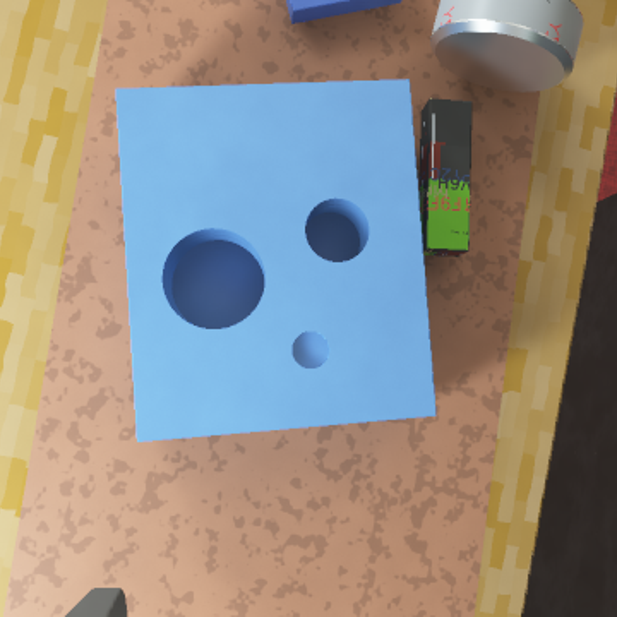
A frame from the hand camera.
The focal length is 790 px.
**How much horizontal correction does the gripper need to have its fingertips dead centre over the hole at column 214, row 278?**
about 9.2 centimetres

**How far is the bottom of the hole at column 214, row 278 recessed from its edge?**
about 4.3 centimetres

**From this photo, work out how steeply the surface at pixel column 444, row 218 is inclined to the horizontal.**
about 0 degrees

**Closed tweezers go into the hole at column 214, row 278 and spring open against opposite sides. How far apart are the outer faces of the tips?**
about 5.3 centimetres

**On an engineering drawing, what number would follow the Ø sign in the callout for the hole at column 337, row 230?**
about 3.4 centimetres

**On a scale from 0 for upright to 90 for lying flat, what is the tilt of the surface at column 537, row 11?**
about 83 degrees

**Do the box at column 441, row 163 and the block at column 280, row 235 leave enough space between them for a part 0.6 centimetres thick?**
yep

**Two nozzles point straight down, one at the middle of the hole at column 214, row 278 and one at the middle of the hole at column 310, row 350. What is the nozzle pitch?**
about 6.2 centimetres

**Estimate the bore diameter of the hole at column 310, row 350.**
about 2.0 centimetres

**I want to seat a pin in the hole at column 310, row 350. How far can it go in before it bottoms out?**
about 0.5 centimetres

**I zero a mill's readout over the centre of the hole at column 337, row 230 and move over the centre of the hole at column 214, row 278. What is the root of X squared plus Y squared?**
about 6.9 centimetres

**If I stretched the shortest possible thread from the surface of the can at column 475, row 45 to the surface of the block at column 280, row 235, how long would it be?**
about 3.8 centimetres

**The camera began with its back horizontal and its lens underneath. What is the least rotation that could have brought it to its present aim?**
about 5 degrees

